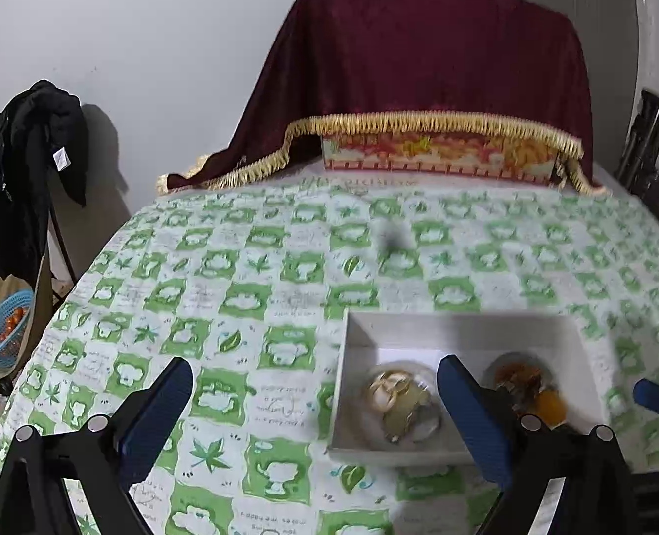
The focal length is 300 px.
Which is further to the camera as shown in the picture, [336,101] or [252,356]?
[336,101]

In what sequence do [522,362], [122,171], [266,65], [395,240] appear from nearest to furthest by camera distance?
1. [522,362]
2. [395,240]
3. [266,65]
4. [122,171]

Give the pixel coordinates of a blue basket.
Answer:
[5,328]

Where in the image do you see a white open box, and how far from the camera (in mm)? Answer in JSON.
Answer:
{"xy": [458, 328], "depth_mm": 200}

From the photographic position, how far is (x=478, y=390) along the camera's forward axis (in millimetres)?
85

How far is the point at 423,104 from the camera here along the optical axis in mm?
371

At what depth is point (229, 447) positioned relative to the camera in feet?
0.556

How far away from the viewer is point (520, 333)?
197mm

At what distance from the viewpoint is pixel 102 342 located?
0.232m

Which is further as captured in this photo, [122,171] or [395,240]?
[122,171]

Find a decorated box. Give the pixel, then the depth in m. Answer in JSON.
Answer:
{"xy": [438, 160], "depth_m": 0.437}

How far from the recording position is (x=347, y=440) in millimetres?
177

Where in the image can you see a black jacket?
(25,170)

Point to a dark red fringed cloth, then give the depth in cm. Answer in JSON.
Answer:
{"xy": [413, 71], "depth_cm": 34.2}

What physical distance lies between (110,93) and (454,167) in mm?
867

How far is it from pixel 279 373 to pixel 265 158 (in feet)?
1.110

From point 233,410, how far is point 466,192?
394 mm

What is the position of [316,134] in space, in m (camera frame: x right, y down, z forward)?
(-0.020, -0.220, 0.471)

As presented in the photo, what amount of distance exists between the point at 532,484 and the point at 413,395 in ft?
0.507

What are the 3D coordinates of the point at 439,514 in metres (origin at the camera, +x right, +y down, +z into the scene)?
(0.070, 0.150, 0.131)

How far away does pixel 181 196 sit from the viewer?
0.437 m

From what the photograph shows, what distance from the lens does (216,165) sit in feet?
1.480
